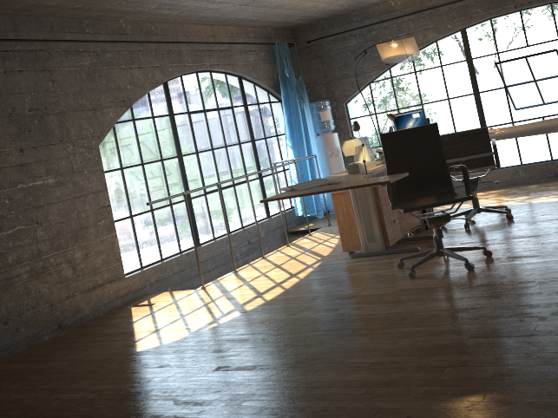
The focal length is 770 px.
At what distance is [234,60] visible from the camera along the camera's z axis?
879 cm

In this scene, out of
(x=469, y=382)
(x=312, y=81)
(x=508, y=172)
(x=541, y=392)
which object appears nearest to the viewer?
(x=541, y=392)

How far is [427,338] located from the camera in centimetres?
404

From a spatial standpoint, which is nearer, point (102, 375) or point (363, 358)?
point (363, 358)

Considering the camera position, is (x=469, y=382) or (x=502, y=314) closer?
(x=469, y=382)

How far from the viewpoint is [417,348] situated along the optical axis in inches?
154

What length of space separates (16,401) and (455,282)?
279 centimetres

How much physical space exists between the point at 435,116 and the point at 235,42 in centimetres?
1677

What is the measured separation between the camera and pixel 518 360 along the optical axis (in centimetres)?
349

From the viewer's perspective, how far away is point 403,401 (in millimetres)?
3268

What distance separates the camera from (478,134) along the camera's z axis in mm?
6975

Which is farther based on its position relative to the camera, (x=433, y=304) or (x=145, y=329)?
(x=145, y=329)

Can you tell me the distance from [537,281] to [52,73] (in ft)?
13.0

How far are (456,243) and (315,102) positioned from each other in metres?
3.96

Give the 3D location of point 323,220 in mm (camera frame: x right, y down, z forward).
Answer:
(541, 136, 9601)

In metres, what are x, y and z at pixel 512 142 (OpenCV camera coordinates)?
(6.42, -1.86, 21.61)

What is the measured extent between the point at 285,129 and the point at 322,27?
1.57 metres

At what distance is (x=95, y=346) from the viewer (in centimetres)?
526

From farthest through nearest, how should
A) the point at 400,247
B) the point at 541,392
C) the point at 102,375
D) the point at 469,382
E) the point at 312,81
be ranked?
the point at 312,81 > the point at 400,247 > the point at 102,375 > the point at 469,382 > the point at 541,392

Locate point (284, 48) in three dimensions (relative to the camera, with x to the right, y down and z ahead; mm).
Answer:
(70, -2031, 9616)

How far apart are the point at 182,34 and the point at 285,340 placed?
14.4 feet

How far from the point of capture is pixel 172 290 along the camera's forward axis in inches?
284

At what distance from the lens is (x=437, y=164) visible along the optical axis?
229 inches
